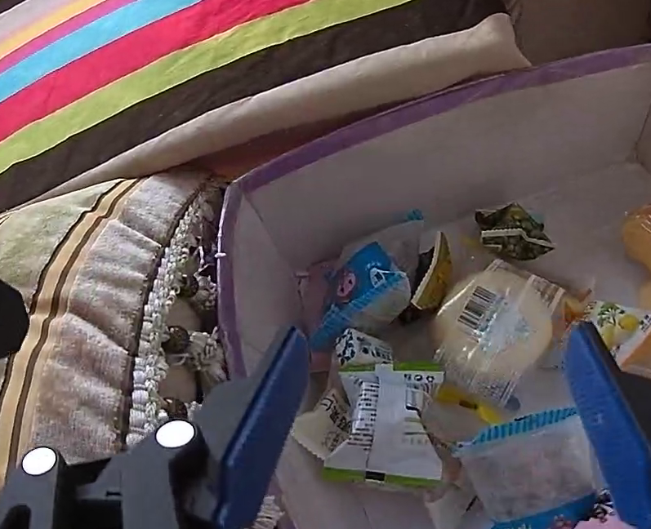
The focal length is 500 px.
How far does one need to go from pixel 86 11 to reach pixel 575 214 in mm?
498

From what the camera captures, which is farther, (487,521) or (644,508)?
(487,521)

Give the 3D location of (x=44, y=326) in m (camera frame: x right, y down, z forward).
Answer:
(-0.105, 0.025, 0.165)

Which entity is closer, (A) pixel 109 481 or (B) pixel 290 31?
(A) pixel 109 481

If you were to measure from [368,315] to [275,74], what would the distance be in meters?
0.15

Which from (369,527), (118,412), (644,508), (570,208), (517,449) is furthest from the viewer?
(570,208)

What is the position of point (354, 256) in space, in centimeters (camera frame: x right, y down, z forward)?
(1.7, -0.5, 29.4)

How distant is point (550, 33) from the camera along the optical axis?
74.4cm

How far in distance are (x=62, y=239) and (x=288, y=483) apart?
145mm

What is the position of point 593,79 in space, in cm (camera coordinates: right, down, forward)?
(16.7, -11.7, 27.0)

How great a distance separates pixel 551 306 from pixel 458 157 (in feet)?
0.37

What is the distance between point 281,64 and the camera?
0.28m

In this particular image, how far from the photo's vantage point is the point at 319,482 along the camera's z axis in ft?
0.81

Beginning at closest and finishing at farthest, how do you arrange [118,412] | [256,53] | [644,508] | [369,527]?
[644,508] < [118,412] < [369,527] < [256,53]

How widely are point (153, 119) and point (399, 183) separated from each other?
0.16 meters

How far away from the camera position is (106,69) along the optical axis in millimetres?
343

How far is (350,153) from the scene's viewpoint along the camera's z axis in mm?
286

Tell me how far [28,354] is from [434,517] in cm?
20.9

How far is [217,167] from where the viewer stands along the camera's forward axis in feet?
0.96

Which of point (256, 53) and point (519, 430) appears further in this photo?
point (256, 53)

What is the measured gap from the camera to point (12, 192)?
295mm

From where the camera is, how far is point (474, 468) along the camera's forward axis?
23.6cm

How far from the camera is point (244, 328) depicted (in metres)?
0.25
